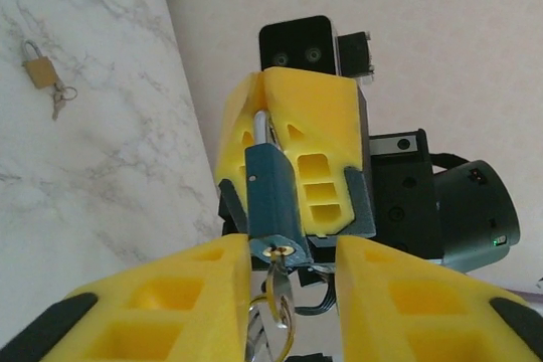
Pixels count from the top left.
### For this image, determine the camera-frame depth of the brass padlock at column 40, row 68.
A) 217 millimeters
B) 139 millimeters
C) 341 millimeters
C

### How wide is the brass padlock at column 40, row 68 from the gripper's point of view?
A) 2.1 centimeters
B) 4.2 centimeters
A

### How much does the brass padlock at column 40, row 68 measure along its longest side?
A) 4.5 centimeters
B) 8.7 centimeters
A

